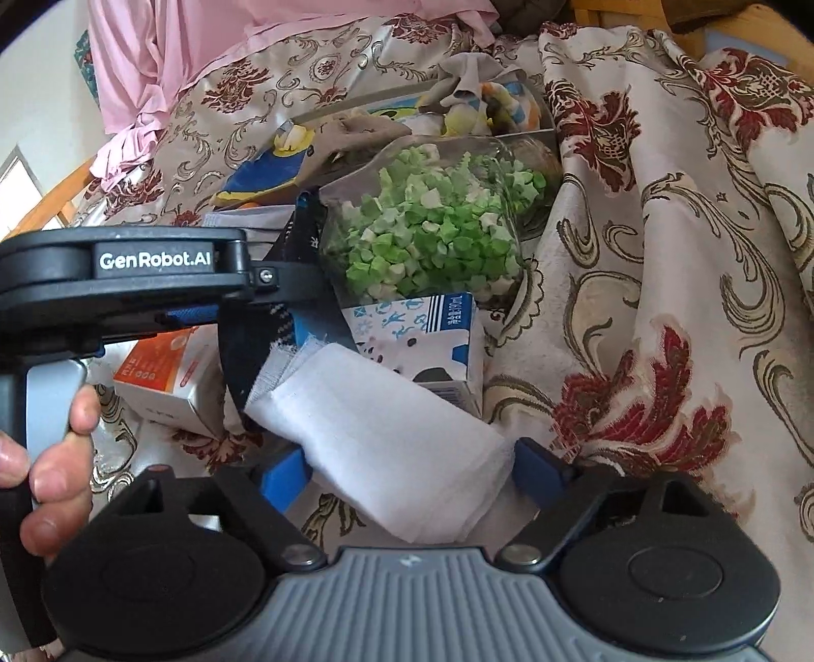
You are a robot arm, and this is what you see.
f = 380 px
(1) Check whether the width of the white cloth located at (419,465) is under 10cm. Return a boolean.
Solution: True
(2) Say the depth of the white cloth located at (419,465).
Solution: 13.7cm
